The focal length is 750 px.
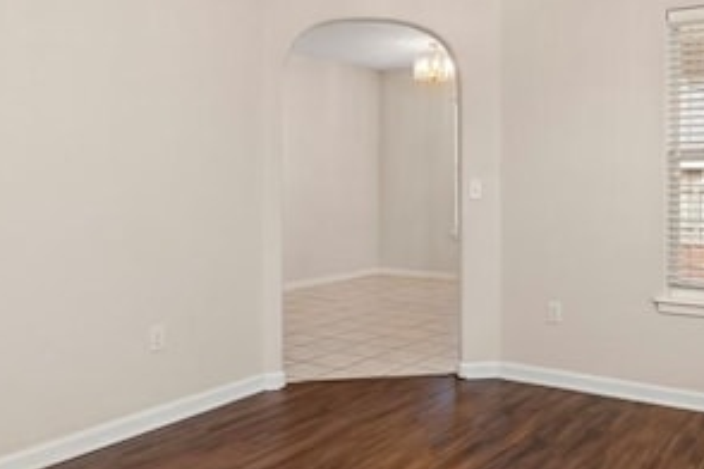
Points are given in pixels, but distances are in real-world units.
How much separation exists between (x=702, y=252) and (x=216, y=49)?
9.72ft

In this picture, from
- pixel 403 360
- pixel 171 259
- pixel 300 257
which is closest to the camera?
pixel 171 259

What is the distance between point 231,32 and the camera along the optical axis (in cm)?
432

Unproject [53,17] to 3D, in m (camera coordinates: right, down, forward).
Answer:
(-1.32, -0.98, 3.44)

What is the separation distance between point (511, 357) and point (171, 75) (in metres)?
2.67

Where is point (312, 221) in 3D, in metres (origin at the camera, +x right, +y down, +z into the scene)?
(-0.44, -0.18, 8.98)

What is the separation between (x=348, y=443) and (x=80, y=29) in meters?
2.32

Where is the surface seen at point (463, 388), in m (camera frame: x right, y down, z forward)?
(0.69, 0.92, 4.56)

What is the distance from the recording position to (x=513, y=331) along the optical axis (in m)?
4.75

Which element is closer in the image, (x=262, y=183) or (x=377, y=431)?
(x=377, y=431)

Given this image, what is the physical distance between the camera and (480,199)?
187 inches

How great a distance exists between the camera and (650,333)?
418 centimetres

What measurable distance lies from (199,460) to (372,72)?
688cm

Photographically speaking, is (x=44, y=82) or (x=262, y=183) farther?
(x=262, y=183)

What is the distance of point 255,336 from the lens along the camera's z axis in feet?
15.2

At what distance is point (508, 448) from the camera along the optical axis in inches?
140

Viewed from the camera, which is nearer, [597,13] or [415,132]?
[597,13]

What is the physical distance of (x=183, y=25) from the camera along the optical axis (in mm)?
4046

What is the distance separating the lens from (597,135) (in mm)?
4285

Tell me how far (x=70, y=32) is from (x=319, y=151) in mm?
5587

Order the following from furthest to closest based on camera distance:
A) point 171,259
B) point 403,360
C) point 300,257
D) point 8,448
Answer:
point 300,257, point 403,360, point 171,259, point 8,448

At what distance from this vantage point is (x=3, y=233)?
3.35m

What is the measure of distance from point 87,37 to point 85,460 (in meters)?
1.95
